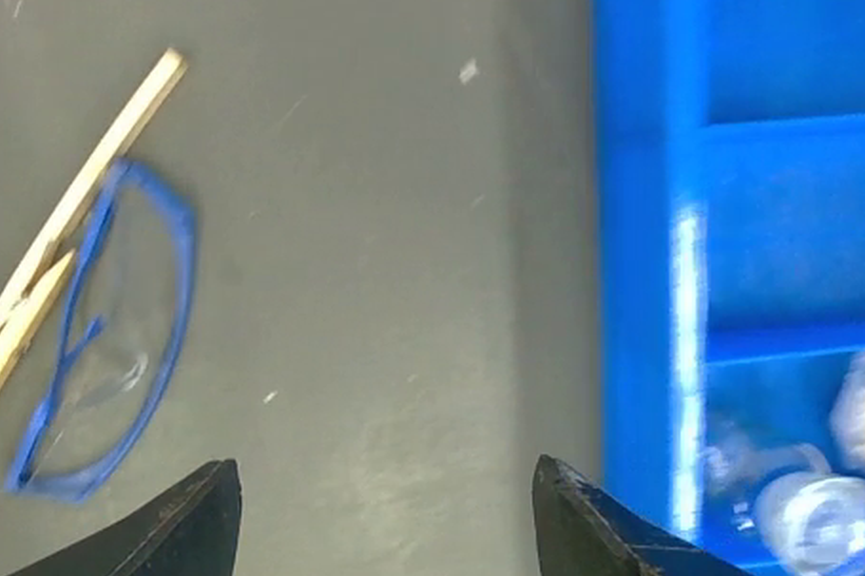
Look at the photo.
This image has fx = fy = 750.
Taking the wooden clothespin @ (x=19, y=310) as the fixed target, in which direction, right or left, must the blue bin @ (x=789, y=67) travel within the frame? left
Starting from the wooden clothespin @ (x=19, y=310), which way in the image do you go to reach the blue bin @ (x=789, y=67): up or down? up
